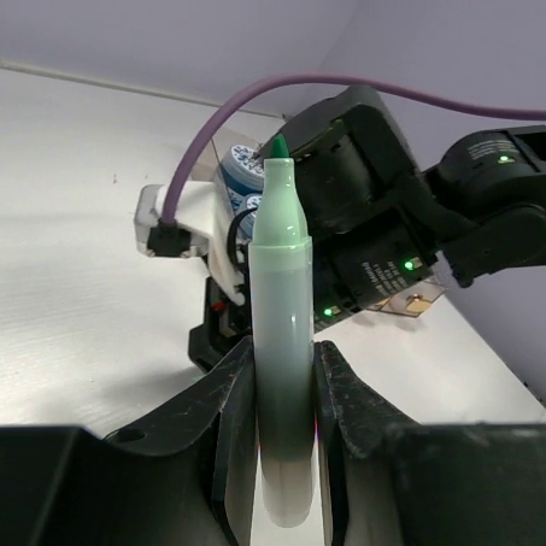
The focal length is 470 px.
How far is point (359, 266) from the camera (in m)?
0.278
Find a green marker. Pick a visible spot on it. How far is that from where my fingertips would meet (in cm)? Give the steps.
Where the fingertips would meet: at (288, 348), depth ≈ 14.9 cm
Green marker: at (281, 246), depth ≈ 10.7 cm
Ahead = object depth − fingertip depth = 10.7 − 14.9 = -4.2 cm
Right of the fingertips ≈ 0.0 cm
Down from the fingertips ≈ -2.8 cm
Distance = √(ahead² + right² + down²) = √((-4.2)² + 0.0² + (-2.8)²) = 5.0 cm
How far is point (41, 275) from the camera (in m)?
0.377
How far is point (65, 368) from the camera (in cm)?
33.6
